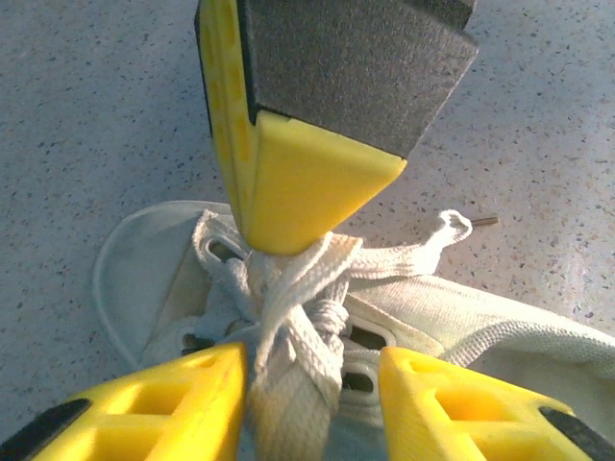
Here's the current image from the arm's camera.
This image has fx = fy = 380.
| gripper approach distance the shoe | 1.5 centimetres |
